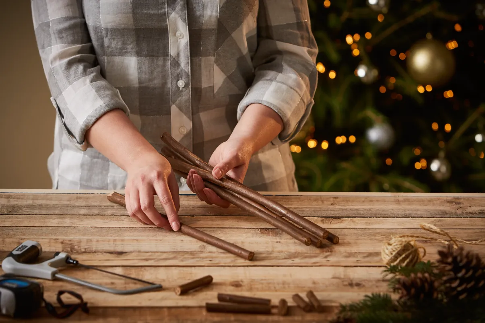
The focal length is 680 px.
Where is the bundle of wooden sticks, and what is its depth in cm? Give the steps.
Position in the image: (246, 196)
Endpoints: (163, 148), (337, 243)
Size in the image = sqrt((337 - 163)^2 + (243 - 148)^2) = 198 px
Real size: about 35.8 cm
Distance = focal length * real size / size in the image = 680 * 35.8 / 198 = 122.9 cm
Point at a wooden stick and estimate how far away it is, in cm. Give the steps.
Position in the image: (246, 190)
Endpoints: (161, 136), (334, 241)
Size in the image = sqrt((334 - 161)^2 + (241 - 136)^2) = 202 px
Real size: about 36.5 cm
Distance = focal length * real size / size in the image = 680 * 36.5 / 202 = 122.9 cm
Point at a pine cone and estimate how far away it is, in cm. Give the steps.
Position in the image: (417, 287)
Endpoints: (395, 287), (436, 286)
Size in the image = sqrt((436 - 395)^2 + (287 - 286)^2) = 41 px
Real size: about 5.9 cm
Distance = focal length * real size / size in the image = 680 * 5.9 / 41 = 97.9 cm
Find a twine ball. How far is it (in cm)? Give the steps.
Position in the image: (401, 252)
Endpoints: (380, 252), (425, 252)
Size in the image = 425 - 380 = 45 px
Real size: about 6.8 cm
Distance = focal length * real size / size in the image = 680 * 6.8 / 45 = 102.8 cm
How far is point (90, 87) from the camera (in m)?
1.28
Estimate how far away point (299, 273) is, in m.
1.05
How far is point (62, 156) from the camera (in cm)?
146.7
